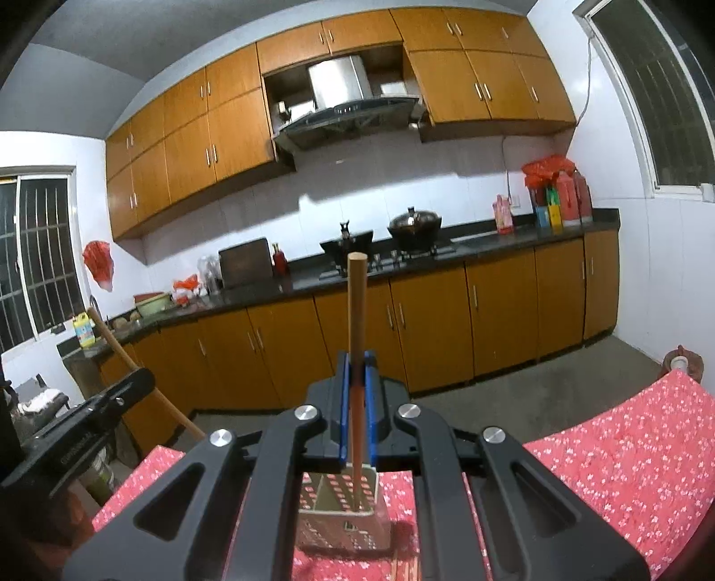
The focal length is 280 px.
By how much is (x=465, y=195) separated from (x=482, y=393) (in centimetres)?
128.6

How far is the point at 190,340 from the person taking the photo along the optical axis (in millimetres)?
1485

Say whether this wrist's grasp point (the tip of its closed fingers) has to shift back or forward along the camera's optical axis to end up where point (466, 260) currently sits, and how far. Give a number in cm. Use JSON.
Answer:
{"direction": "forward", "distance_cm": 113.0}

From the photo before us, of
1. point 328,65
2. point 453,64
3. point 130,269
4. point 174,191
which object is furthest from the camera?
point 130,269

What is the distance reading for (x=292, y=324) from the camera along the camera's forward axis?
4.586 ft

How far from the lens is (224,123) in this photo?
135.2 cm

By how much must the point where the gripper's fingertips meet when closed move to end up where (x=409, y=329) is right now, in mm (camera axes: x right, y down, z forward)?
(265, 155, 1232)

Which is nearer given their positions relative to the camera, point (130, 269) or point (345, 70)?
point (345, 70)

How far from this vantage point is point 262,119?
52.70 inches

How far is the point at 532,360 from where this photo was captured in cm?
139.5

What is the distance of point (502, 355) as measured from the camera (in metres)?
1.366

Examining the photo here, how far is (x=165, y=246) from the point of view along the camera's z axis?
1.980 meters

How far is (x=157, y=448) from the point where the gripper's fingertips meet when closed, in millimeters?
684

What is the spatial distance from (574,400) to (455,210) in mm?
1412

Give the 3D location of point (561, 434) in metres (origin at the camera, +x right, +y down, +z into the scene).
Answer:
(0.343, 0.238, 0.315)

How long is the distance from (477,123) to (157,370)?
2554 millimetres

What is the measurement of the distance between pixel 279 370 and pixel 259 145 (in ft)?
4.316

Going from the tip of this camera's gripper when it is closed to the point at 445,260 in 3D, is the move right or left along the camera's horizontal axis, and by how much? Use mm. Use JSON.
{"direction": "right", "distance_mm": 426}

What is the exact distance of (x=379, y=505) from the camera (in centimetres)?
20.6

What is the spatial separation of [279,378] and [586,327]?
1.940m

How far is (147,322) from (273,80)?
6.097 feet

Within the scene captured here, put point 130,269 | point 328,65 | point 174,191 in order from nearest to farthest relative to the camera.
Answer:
point 328,65 → point 174,191 → point 130,269

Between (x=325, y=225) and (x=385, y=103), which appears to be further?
(x=325, y=225)

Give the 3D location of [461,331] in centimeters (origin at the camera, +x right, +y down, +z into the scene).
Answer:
(54.5, 20.6, 134.5)

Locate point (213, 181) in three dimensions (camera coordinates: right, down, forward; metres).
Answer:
(-0.890, -0.690, 1.452)

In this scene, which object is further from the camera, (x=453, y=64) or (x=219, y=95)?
(x=219, y=95)

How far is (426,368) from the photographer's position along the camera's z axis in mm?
1411
